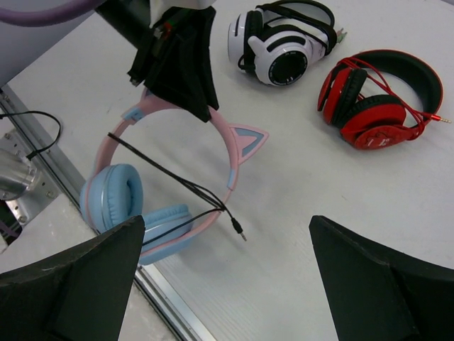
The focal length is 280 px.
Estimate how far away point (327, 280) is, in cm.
12.2
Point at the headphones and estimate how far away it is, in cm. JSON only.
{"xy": [277, 53], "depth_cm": 42.4}
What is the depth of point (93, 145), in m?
0.522
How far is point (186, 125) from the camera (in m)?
0.504
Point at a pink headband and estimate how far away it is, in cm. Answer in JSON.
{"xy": [243, 140], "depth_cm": 33.7}
